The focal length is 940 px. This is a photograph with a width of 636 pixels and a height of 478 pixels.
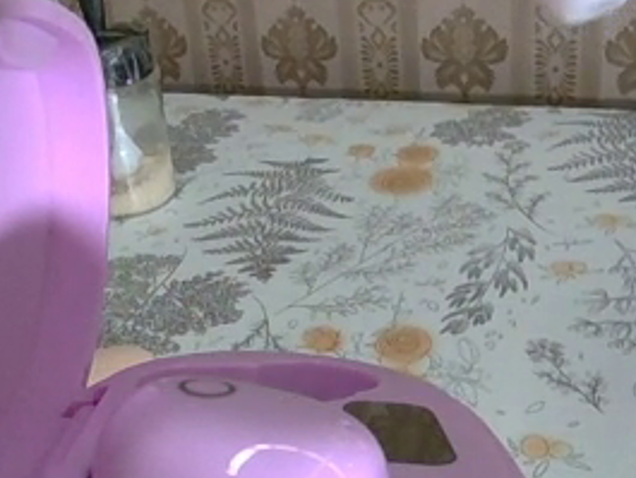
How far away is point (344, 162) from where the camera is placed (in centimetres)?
63.5

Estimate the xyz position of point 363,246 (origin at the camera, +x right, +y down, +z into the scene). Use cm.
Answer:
(2.5, 0.4, 53.3)

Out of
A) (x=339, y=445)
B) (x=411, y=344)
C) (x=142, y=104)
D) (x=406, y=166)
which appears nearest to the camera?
(x=339, y=445)

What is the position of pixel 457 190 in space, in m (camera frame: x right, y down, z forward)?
(0.085, -0.030, 0.584)

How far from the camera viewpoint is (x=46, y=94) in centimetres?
9.1

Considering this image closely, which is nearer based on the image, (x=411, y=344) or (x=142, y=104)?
(x=411, y=344)

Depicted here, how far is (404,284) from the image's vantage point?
49.3 cm

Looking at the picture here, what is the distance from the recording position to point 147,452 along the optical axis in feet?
0.207

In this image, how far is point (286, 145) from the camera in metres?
0.669

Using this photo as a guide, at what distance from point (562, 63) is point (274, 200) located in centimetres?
27.6

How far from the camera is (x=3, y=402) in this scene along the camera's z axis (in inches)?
3.34

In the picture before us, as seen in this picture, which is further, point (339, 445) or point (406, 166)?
point (406, 166)

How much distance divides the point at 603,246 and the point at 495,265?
0.060 meters

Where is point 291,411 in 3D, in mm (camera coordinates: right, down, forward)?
(-2, 12, 66)

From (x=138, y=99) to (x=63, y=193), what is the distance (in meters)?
0.481

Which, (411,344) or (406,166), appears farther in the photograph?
(406,166)

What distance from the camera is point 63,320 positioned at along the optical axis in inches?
3.92

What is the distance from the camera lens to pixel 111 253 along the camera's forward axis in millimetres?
553

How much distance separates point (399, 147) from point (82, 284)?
55.5 centimetres

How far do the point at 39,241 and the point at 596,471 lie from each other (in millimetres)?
314

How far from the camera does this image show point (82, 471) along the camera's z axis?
6.6 centimetres

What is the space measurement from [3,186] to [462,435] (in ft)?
0.156

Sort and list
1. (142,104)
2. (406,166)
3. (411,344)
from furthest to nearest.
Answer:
(406,166) → (142,104) → (411,344)
